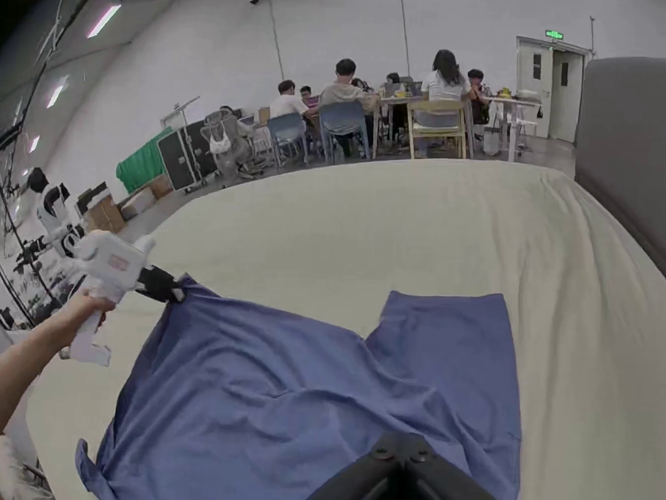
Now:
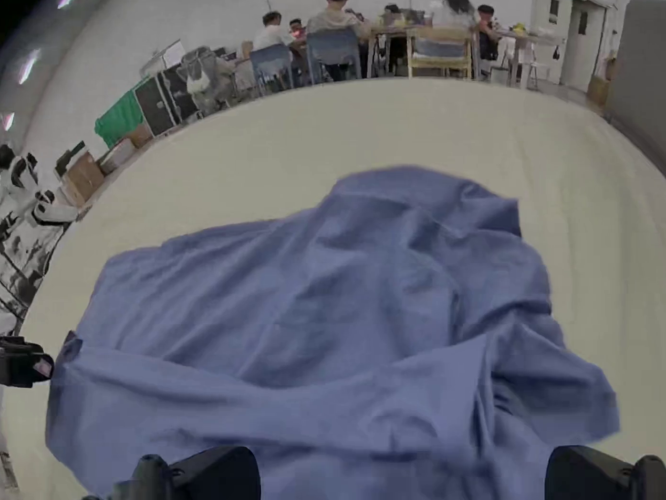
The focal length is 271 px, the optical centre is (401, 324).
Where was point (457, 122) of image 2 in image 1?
[450, 204]
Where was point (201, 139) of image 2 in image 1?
[241, 205]
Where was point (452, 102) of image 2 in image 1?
[447, 184]
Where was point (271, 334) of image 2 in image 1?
[339, 346]
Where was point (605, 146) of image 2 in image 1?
[567, 206]
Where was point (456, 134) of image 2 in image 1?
[449, 215]
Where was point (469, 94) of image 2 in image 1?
[460, 173]
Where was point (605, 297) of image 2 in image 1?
[545, 319]
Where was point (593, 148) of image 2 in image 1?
[556, 210]
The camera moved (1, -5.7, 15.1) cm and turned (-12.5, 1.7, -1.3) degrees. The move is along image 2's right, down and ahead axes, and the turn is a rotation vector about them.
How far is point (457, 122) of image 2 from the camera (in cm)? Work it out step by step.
Match in image 1: (450, 204)
Lens distortion: too large to triangulate
Depth by eye ~ 40.5 cm
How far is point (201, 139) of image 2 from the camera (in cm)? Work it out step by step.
Match in image 1: (241, 205)
Lens distortion: too large to triangulate
Depth by eye ~ 55.7 cm
